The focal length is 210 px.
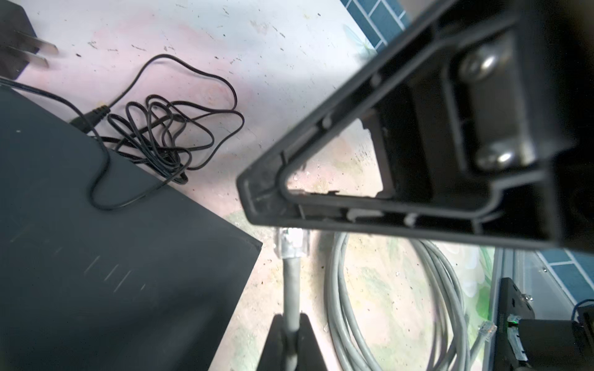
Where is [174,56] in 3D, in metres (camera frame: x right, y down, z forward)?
(-0.106, -0.126, 0.193)

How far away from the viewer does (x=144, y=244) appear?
0.363 feet

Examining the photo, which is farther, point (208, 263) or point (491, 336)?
point (491, 336)

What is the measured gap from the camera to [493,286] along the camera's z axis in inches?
12.71

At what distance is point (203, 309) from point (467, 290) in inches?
13.58

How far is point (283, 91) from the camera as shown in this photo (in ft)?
0.82

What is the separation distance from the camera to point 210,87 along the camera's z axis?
20.1cm

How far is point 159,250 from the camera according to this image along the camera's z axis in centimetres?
11.2

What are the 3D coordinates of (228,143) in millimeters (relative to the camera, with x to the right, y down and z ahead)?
(-55, -48, 187)

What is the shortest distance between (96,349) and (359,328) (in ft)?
0.59

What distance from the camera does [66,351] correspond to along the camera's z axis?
8.5cm

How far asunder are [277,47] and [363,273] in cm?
28.5

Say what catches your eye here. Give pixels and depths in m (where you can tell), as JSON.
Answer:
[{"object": "switch", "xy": [96, 257], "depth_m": 0.100}, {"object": "grey cable", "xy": [291, 289]}, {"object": "plug", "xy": [291, 246]}]

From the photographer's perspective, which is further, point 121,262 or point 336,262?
point 336,262

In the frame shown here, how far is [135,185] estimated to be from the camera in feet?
0.39

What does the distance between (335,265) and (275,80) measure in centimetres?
21.0

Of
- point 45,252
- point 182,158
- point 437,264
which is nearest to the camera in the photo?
point 45,252

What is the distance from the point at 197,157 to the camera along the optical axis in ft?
0.55
